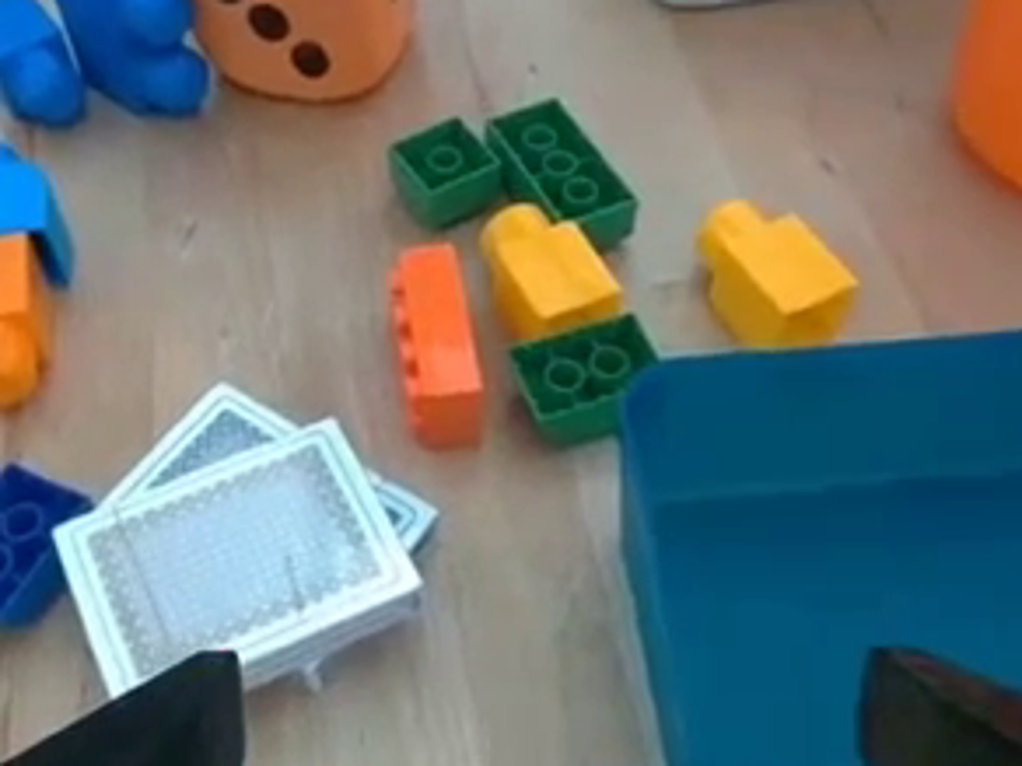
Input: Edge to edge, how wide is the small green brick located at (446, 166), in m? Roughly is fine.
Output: About 0.04 metres
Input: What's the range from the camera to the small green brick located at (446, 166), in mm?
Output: About 433 millimetres
